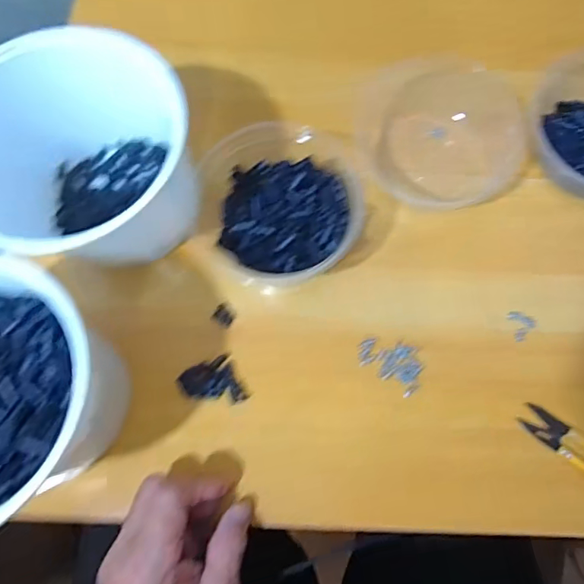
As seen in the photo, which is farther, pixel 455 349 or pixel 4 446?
pixel 455 349

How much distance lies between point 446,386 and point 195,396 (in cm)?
20.5

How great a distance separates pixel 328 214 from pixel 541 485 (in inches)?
10.96

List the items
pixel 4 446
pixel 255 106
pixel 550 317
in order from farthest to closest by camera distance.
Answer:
pixel 255 106 → pixel 550 317 → pixel 4 446

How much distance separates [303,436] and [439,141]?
0.949ft

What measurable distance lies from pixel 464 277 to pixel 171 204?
0.260m

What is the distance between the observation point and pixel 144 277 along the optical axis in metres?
0.440

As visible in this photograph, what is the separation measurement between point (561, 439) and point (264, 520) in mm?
240

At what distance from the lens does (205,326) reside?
42.9cm

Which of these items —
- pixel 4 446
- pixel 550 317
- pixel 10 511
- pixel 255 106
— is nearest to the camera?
pixel 10 511

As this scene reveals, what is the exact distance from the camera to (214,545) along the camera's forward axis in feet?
1.184

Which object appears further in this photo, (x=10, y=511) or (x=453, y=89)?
(x=453, y=89)

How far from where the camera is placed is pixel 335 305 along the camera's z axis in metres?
0.427

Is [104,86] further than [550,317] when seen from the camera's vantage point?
Yes

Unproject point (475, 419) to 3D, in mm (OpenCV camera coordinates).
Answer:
(154, 107, 393)

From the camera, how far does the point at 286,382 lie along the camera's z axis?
416mm

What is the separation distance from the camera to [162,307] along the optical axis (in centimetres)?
43.4

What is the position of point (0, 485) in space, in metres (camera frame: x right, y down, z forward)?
(-0.171, 0.116, 0.338)

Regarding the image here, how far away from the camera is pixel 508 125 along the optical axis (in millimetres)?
413

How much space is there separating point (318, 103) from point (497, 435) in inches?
13.37

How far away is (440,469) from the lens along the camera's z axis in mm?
392

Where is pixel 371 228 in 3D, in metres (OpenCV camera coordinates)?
(0.073, -0.057, 0.433)

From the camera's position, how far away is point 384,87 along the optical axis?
1.448ft
